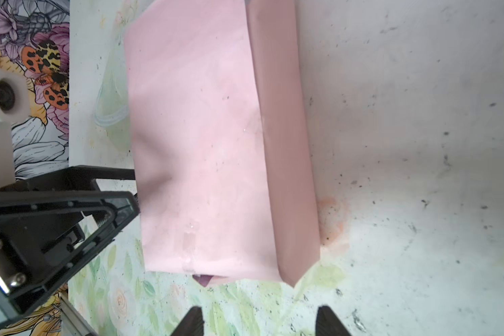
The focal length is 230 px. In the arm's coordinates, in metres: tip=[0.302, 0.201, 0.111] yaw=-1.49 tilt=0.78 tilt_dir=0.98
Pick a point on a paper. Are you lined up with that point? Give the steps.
Paper: at (208, 132)
Where the gripper would land if lowered straight down: (337, 258)
Error right in the image ≈ -0.056 m
Error up in the image ≈ 0.084 m
Image right, in the arm's axes = (cos(yaw), sin(yaw)) = (cos(-1.49), sin(-1.49)) = (0.081, -0.997)
Image up, in the arm's axes = (-sin(yaw), cos(yaw)) = (0.997, 0.081)
Move = error right × image right + error up × image up = -0.056 × (0.081, -0.997) + 0.084 × (0.997, 0.081) = (0.079, 0.063) m
Goal = tip + move = (0.302, 0.201) + (0.079, 0.063) = (0.381, 0.264) m
Length of the move = √(0.079² + 0.063²) = 0.101 m
Lined up (within 0.02 m)? 0.101 ≥ 0.02, so no
